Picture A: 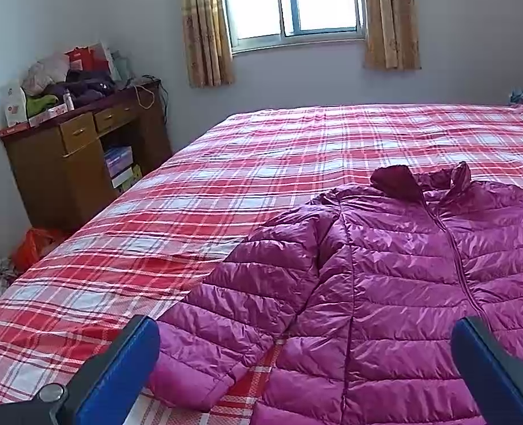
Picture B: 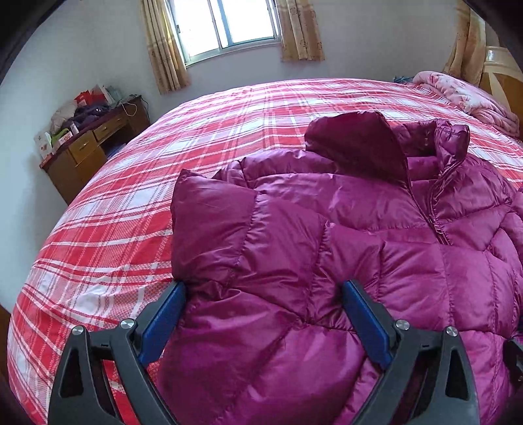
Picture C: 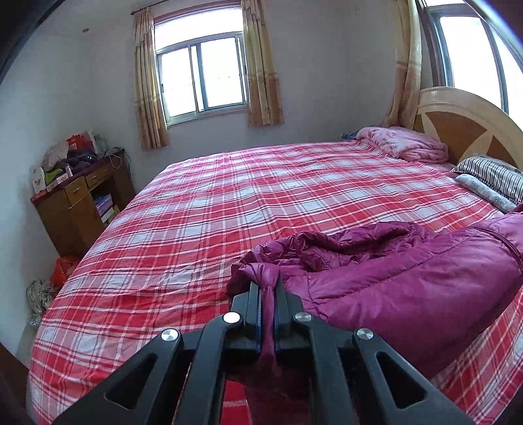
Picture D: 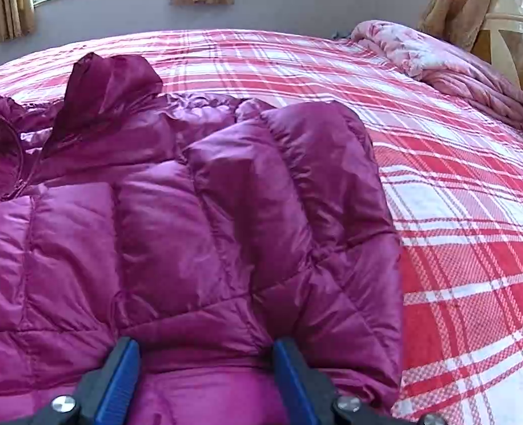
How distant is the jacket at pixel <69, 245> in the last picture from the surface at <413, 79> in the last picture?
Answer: Estimated: 0.85 meters.
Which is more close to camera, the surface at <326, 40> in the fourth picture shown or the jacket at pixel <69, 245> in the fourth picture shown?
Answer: It's the jacket at pixel <69, 245> in the fourth picture shown.
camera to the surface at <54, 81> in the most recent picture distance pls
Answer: The camera is 0.43 meters from the surface at <54, 81> in the most recent picture.
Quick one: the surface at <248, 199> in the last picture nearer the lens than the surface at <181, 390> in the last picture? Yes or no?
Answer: no
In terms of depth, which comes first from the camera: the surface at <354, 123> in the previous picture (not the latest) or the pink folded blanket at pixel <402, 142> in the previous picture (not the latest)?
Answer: The pink folded blanket at pixel <402, 142> in the previous picture (not the latest) is closer.
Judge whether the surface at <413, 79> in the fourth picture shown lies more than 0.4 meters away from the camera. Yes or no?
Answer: yes
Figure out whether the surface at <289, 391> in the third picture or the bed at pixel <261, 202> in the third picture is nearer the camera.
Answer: Going with the surface at <289, 391> in the third picture.
